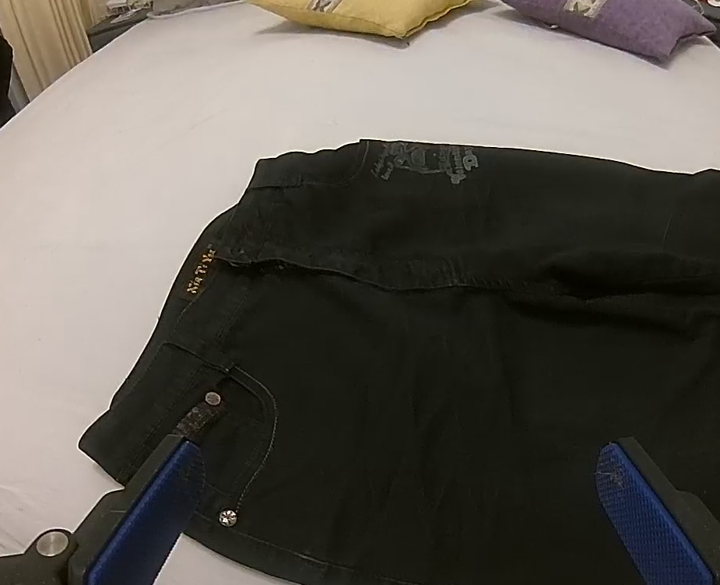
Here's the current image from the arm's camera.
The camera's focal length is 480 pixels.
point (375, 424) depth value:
0.300 m.
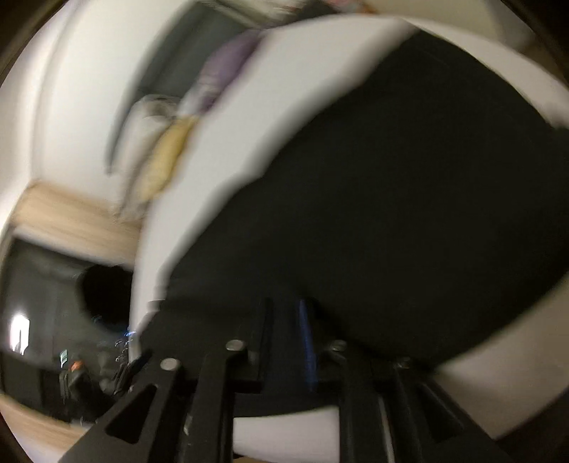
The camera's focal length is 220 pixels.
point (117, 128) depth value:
1.478 m.
